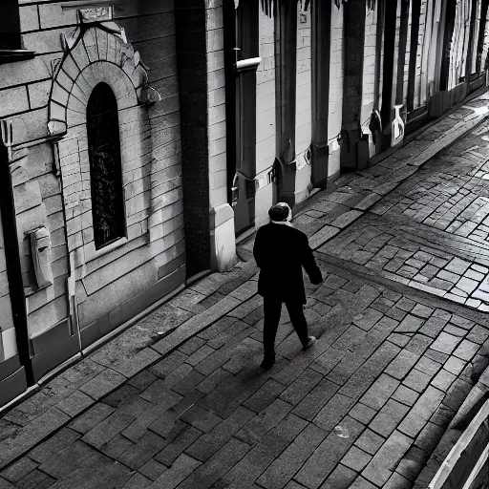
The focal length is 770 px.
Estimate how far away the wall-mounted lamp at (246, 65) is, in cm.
1001.6
